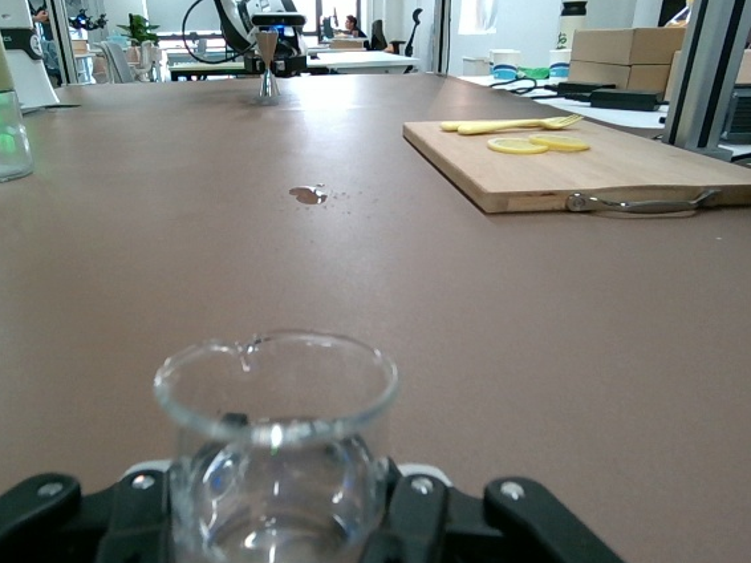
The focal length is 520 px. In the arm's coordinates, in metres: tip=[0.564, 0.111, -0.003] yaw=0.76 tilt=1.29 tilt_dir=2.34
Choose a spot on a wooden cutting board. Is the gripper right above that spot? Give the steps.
Wooden cutting board: pixel (625, 167)
Going straight down, the gripper lands at: (295, 439)
Error right in the image ≈ 0.263 m
Error up in the image ≈ 0.291 m
Image right, in the arm's axes = (cos(yaw), sin(yaw)) = (cos(0.76), sin(0.76)) = (0.725, 0.689)
Image up, in the arm's axes = (-sin(yaw), cos(yaw)) = (-0.689, 0.725)
Move = error right × image right + error up × image up = 0.263 × (0.725, 0.689) + 0.291 × (-0.689, 0.725) = (-0.010, 0.392) m
Goal = tip + move = (0.564, 0.111) + (-0.010, 0.392) = (0.554, 0.503) m
Distance to move = √((-0.010)² + 0.392²) = 0.392 m
Lined up (within 0.02 m)? 0.392 ≥ 0.02, so no
